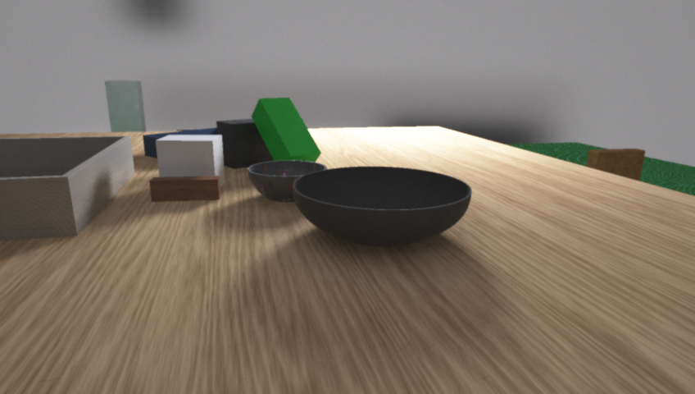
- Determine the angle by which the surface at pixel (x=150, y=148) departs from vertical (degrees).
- 0 deg
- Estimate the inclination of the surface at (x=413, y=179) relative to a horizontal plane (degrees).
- 76 deg
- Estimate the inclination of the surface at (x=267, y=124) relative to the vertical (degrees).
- 1 deg
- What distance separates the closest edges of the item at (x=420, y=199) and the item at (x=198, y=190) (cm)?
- 12 cm
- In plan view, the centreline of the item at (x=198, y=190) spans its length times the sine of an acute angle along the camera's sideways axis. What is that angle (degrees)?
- 81 deg
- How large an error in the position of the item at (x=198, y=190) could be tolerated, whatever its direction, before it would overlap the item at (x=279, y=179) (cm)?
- 3 cm
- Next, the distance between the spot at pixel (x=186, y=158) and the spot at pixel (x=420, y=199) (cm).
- 27 cm
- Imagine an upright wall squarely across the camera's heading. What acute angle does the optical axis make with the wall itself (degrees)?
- 74 deg
